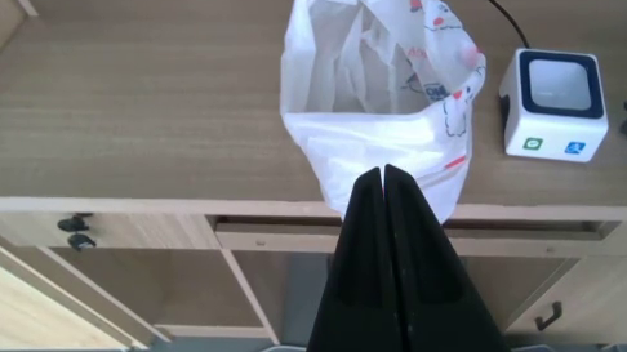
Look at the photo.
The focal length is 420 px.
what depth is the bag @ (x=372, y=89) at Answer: 21.3in
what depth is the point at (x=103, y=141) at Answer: 20.4in
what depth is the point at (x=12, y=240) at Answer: 23.5in
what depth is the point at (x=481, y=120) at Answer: 20.0in
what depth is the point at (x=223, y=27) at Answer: 25.4in
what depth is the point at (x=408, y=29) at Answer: 22.1in
